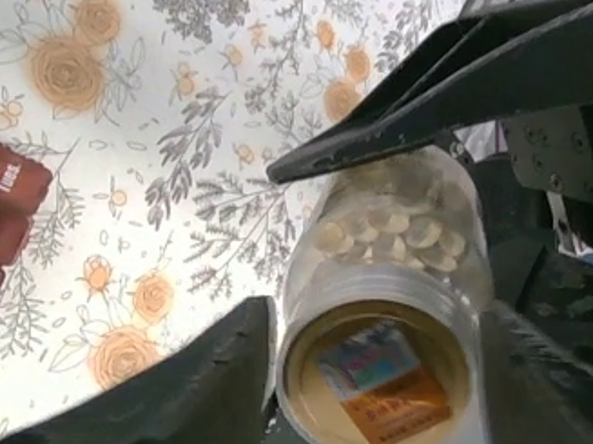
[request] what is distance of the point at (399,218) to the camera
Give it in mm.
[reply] ~159mm
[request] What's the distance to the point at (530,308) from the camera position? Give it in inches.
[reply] ~7.7in
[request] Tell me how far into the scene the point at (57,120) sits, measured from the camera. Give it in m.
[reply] ~0.420m
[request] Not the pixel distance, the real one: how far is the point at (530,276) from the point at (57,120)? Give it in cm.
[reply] ~30.4cm
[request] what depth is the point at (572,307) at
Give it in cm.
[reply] ~18.6cm
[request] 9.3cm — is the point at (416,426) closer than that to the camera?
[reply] No
